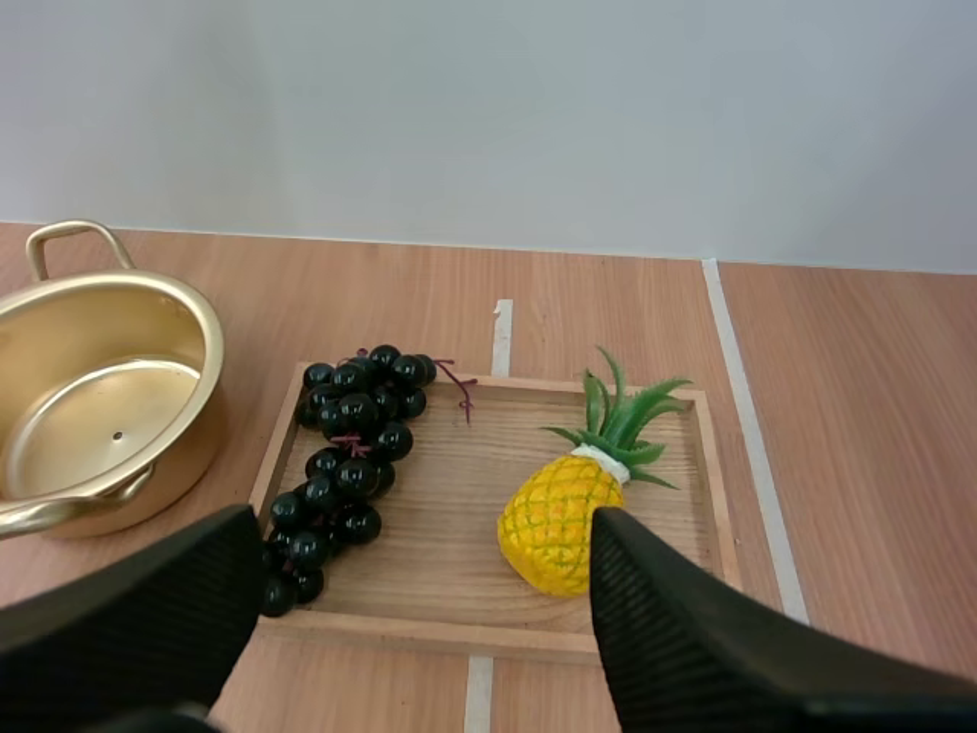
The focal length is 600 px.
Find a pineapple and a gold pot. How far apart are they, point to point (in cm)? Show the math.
Pineapple: at (544, 523), depth ≈ 27.2 cm
Gold pot: at (113, 351), depth ≈ 39.2 cm
Gap across the image ≈ 28.8 cm
Depth gap = 39.2 − 27.2 = 12.0 cm
Distance = √(gap across the image² + depth gap²) = √(28.8² + 12.0²) = 31.2 cm
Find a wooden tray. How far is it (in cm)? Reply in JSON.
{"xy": [432, 587], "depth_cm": 31.1}
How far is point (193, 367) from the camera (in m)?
0.39
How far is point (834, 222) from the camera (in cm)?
44.8
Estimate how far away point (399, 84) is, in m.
0.38
